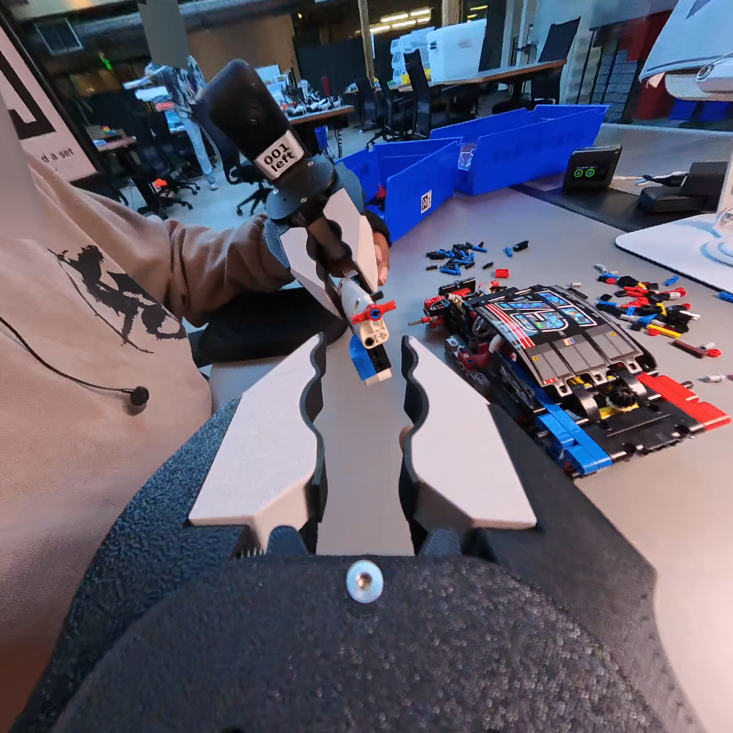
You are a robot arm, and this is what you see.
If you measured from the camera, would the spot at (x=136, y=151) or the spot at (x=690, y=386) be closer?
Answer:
The spot at (x=690, y=386).
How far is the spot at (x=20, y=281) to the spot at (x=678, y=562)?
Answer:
44.5 centimetres.
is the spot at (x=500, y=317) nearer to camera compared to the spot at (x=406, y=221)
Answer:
Yes.
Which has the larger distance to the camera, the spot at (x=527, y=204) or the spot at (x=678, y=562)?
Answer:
The spot at (x=527, y=204).
